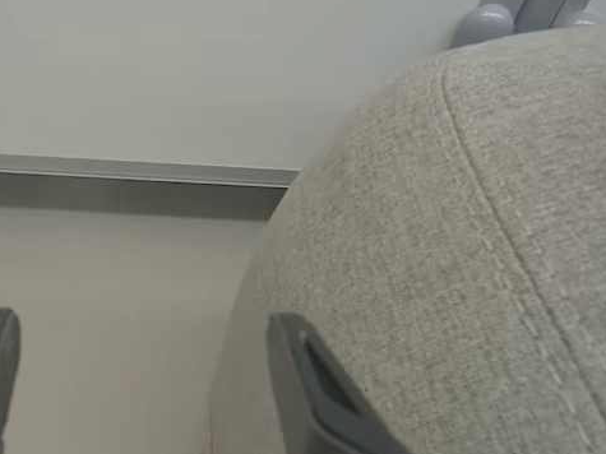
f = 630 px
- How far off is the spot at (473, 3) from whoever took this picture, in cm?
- About 51 cm.
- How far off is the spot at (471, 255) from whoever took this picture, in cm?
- About 17 cm.
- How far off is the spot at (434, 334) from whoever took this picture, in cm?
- About 16 cm.
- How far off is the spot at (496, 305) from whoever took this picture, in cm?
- About 16 cm.
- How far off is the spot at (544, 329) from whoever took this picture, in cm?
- About 15 cm.
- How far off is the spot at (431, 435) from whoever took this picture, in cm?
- About 15 cm.
